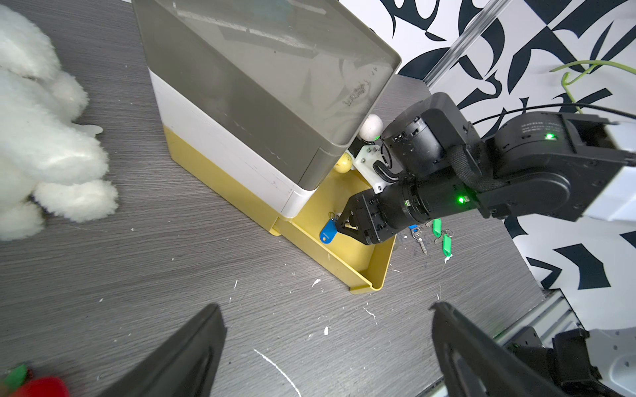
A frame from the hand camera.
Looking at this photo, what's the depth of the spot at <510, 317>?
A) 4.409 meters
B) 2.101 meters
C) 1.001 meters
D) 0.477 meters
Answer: D
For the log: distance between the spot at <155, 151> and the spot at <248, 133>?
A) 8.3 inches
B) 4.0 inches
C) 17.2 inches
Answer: A
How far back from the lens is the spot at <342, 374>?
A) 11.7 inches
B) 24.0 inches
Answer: A
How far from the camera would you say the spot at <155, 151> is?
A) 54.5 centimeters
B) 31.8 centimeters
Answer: B
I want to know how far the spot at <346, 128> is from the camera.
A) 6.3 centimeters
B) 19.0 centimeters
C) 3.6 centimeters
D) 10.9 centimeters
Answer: B
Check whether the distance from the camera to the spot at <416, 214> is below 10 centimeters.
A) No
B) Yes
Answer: A
